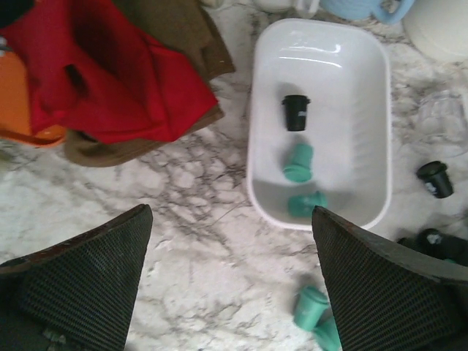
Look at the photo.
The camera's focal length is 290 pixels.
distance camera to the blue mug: 0.388m.
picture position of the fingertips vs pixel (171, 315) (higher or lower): Higher.
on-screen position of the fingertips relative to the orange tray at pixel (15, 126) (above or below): Below.
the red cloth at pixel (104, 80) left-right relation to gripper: Left.
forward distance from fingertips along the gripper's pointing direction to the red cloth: 0.139m.
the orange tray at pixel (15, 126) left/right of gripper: Left.
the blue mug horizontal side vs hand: Right.
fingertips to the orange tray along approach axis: 0.188m.
